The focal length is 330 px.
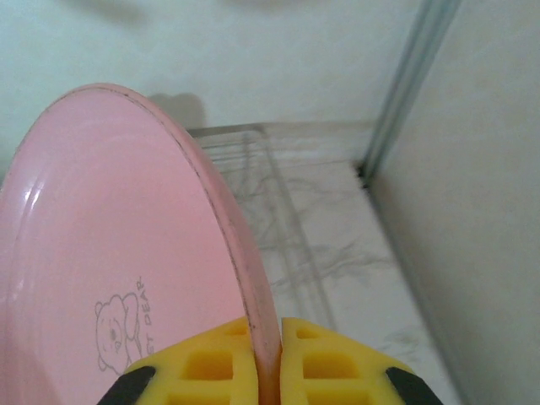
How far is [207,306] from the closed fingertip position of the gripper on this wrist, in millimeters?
26

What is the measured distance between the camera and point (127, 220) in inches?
5.30

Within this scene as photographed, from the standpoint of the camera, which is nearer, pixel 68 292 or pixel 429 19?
pixel 68 292

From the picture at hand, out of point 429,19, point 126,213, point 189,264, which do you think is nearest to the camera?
point 189,264

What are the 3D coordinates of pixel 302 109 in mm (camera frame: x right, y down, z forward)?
(54, -159, 549)

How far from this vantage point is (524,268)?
37.4 centimetres

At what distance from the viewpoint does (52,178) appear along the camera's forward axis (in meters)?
0.159

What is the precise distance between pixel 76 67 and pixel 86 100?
1.220 ft

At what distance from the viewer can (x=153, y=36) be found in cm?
41.0

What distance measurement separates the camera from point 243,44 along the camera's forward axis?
0.441 meters

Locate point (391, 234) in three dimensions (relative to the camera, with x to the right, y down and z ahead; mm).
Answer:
(224, 53, 607)

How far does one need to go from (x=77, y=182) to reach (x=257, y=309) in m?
0.121

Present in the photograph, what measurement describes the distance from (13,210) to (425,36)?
1.675 feet

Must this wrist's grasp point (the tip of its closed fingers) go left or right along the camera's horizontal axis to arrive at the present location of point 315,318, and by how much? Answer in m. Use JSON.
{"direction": "right", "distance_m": 0.066}

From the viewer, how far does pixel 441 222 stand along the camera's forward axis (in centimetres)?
50.6

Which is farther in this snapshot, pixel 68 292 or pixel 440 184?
pixel 440 184

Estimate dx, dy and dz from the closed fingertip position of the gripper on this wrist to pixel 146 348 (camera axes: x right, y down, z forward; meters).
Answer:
(-0.049, 0.020, 0.036)

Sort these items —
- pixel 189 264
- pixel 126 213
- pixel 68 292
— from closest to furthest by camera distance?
pixel 189 264 → pixel 126 213 → pixel 68 292

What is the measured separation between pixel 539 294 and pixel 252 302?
421 mm

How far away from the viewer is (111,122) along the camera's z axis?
0.409ft

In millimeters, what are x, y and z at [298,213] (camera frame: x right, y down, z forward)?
(50, 15, 591)

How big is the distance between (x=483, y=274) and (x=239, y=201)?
38.7 cm

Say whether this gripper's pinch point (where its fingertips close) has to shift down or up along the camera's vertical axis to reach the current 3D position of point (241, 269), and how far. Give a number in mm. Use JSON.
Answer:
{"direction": "up", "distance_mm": 21}

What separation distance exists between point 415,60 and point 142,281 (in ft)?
1.652

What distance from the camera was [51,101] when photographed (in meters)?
0.452

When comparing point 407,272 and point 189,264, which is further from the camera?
point 407,272

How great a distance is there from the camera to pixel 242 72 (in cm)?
47.5
